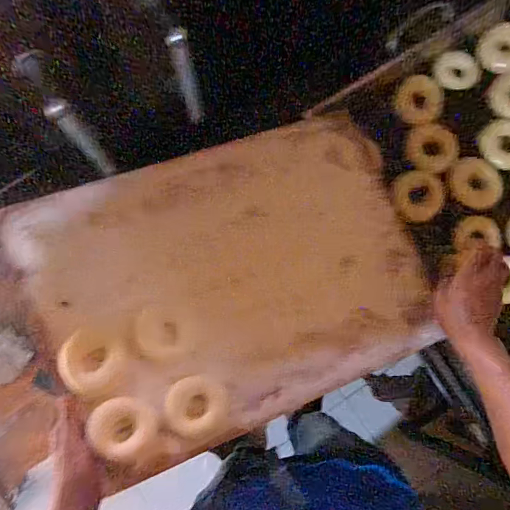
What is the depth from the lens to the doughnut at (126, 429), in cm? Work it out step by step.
Edge pixels: (86, 429), (158, 429)
Actual size across the view ≈ 10.1 cm
Apparent size = 158 - 86 = 72 px
Focal length ≈ 410 px
Depth = focal length * actual size / apparent size = 410 * 10.1 / 72 = 57.5 cm
